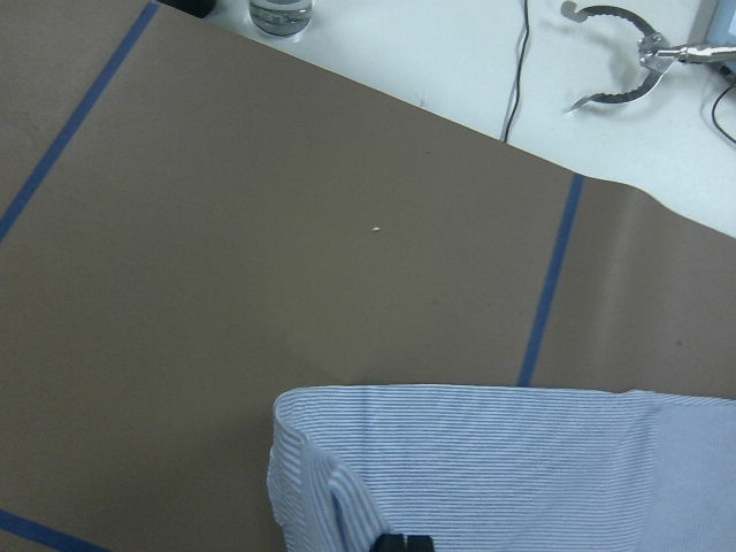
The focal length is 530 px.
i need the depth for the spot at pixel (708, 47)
49.9 centimeters

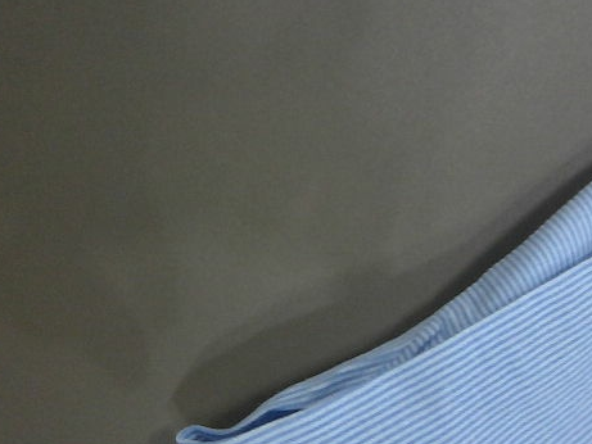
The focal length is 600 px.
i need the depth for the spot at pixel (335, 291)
20.0 centimeters

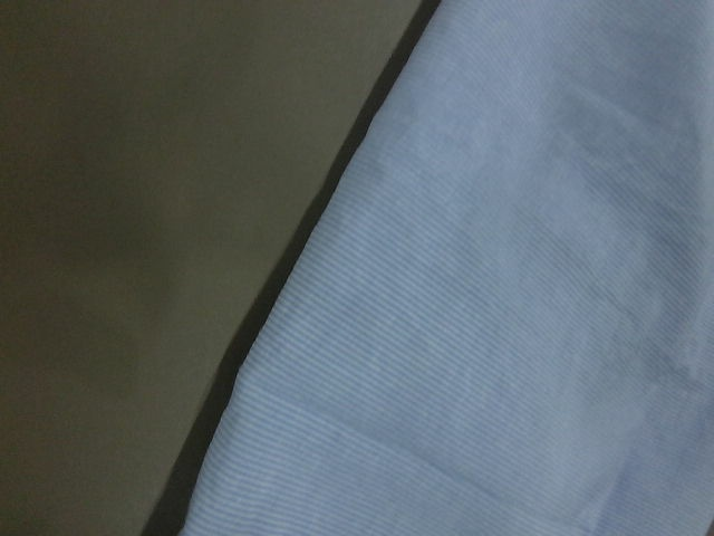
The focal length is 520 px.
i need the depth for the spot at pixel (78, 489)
18.7 centimeters

